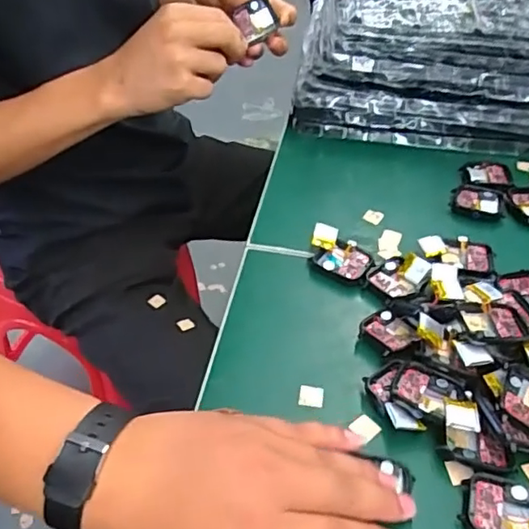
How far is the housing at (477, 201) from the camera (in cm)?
53.2
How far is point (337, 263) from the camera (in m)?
0.465
